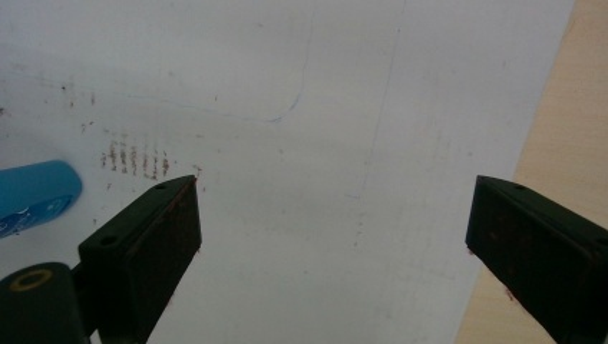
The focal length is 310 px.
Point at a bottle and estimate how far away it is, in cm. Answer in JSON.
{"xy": [32, 194], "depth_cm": 28.1}
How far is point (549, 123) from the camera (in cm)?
26.5
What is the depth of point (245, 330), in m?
0.339
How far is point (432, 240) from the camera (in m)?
0.291
